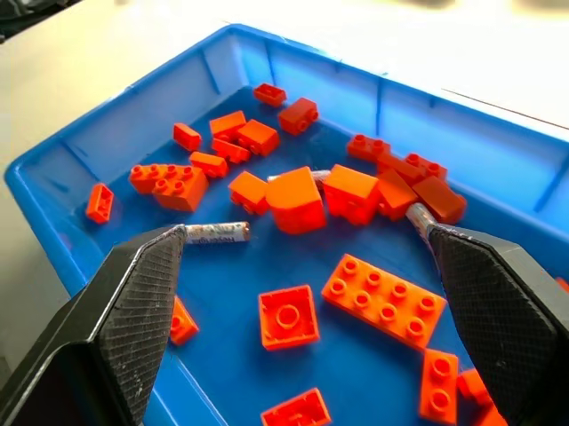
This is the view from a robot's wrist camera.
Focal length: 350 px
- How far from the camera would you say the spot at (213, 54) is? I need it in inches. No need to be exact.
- 12 in
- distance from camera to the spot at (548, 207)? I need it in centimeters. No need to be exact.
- 19 cm
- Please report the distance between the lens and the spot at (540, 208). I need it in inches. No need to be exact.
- 8 in
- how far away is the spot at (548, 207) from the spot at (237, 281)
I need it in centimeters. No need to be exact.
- 18 cm
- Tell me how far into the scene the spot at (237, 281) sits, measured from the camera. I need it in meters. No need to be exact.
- 0.22 m
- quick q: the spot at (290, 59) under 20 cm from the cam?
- No
